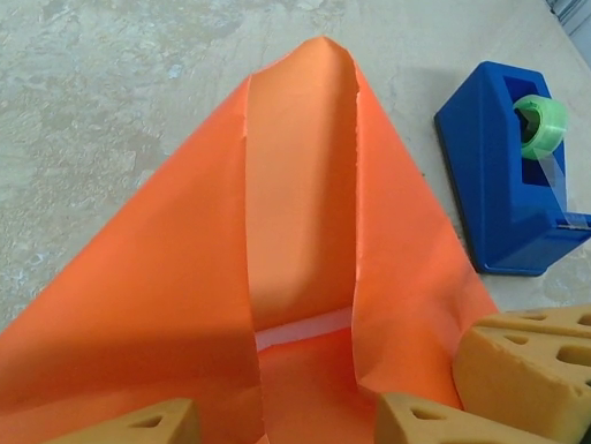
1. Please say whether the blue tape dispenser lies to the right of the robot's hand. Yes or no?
yes
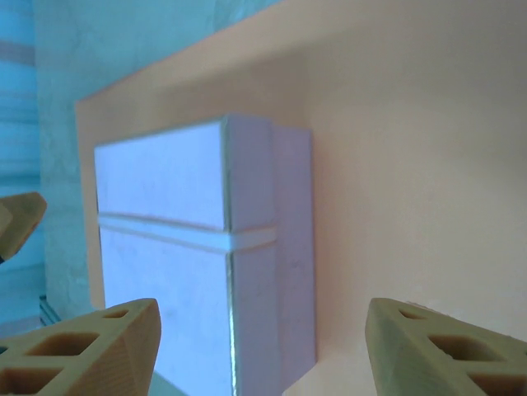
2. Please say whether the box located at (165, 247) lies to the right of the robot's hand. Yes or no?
no
